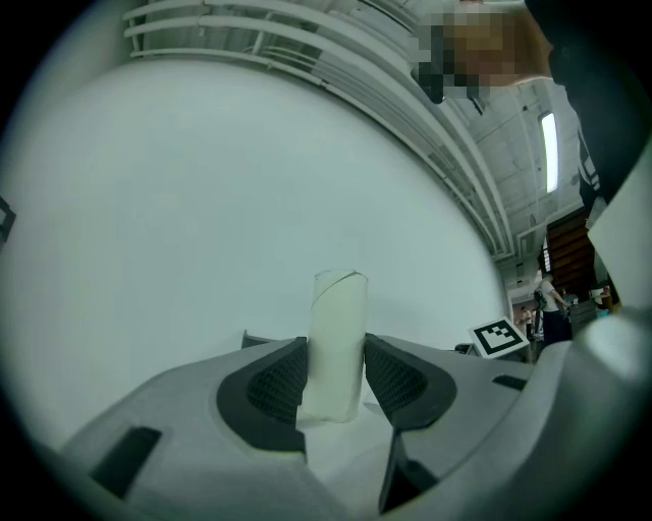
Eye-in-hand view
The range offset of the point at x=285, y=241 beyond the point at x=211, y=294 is 10.2 centimeters.
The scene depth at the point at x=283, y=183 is 37.6 centimeters.
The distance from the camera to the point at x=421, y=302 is 48.9 centimeters.
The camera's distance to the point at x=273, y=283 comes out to 28.4 centimeters.
